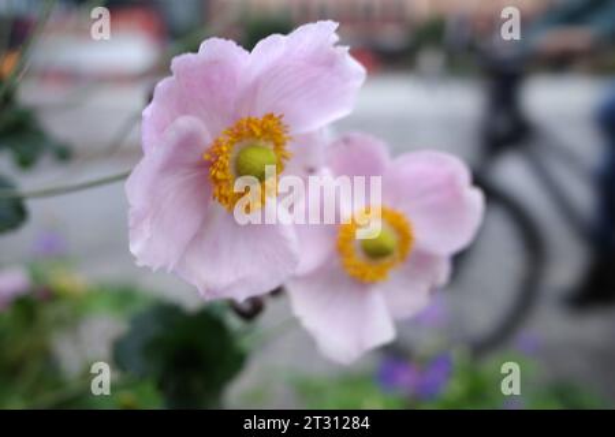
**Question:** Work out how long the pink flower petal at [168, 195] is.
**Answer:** 3.3 centimetres

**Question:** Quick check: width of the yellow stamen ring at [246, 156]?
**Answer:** 2.4 centimetres

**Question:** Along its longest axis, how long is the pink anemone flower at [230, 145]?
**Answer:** 6.2 centimetres

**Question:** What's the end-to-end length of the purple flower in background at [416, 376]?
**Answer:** 4.2 centimetres

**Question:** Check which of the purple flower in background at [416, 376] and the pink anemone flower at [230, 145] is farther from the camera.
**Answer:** the purple flower in background

